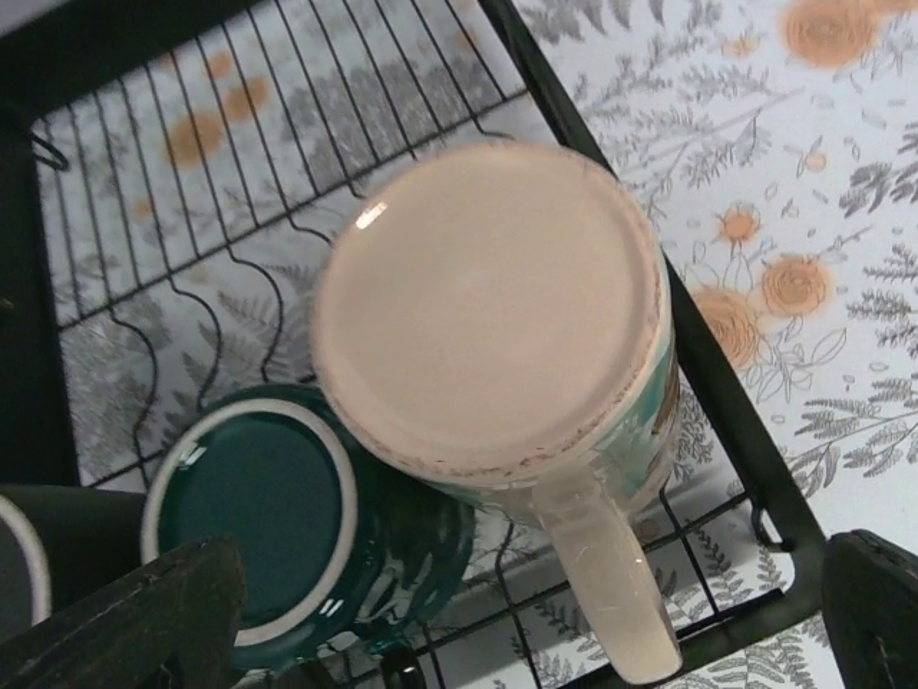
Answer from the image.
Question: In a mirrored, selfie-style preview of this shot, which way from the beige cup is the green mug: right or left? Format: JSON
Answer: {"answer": "right"}

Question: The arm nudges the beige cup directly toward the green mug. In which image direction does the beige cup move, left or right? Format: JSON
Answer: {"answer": "left"}

